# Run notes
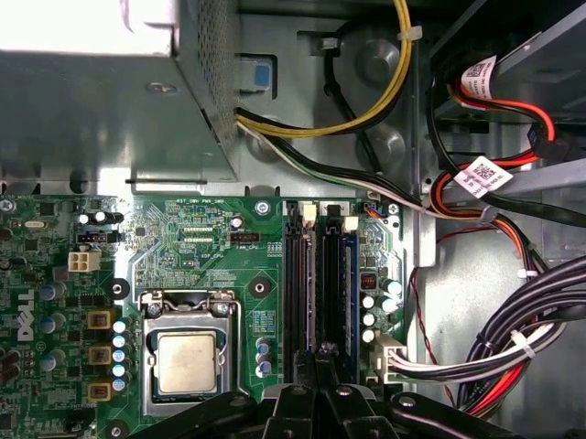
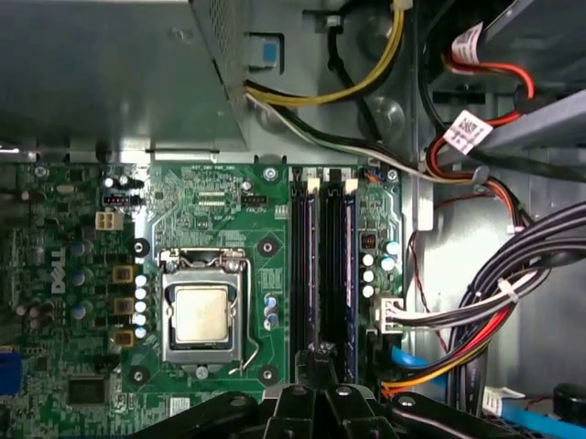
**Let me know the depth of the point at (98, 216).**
198 mm

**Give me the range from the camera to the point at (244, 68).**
192 mm

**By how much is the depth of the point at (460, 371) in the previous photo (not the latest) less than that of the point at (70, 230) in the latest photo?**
53 mm

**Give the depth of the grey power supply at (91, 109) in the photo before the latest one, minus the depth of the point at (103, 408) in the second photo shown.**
-127 mm

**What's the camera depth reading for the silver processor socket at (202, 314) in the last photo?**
205 mm

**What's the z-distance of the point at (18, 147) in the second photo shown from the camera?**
207 mm

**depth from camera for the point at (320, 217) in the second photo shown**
209 mm

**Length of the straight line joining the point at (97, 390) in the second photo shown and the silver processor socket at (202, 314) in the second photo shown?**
77 mm

